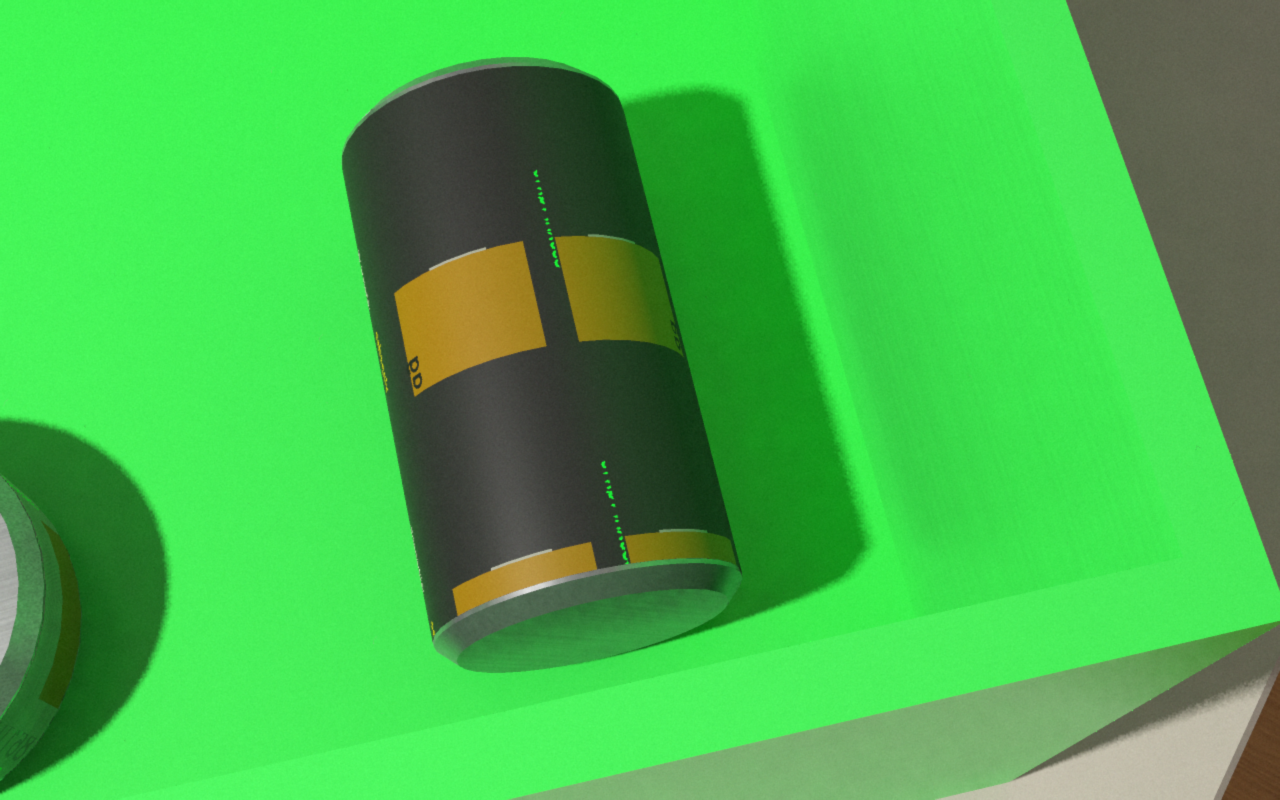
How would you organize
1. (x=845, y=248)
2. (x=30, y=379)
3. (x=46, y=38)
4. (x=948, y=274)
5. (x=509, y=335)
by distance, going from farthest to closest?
(x=46, y=38) > (x=30, y=379) > (x=845, y=248) > (x=509, y=335) > (x=948, y=274)

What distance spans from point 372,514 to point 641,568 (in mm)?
94

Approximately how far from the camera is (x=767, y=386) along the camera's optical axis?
0.410 m

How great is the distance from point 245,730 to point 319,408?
7.7 cm

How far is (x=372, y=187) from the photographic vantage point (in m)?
0.368

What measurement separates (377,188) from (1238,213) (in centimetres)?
21.7

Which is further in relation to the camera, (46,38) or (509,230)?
(46,38)

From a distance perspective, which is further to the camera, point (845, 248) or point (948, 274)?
point (845, 248)

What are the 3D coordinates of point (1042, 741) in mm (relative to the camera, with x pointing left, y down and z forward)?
(-72, 61, 307)

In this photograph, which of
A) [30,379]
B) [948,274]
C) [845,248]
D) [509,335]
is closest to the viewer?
[948,274]

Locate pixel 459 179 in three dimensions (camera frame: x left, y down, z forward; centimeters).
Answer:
(3.8, -4.6, 35.5)

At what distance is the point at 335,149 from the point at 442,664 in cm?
13.4

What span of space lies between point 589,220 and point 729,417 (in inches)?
2.87

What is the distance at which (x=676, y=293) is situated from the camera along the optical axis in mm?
418

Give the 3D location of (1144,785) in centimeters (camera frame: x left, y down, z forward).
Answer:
(-11.3, 8.6, 38.2)

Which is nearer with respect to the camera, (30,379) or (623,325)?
(623,325)

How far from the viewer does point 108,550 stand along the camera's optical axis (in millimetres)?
395

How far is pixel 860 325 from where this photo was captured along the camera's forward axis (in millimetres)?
384

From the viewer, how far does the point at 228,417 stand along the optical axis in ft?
1.332

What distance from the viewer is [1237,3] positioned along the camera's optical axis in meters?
0.451

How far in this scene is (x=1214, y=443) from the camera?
0.230m

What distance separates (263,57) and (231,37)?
0.034 feet

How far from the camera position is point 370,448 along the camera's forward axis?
0.404 metres
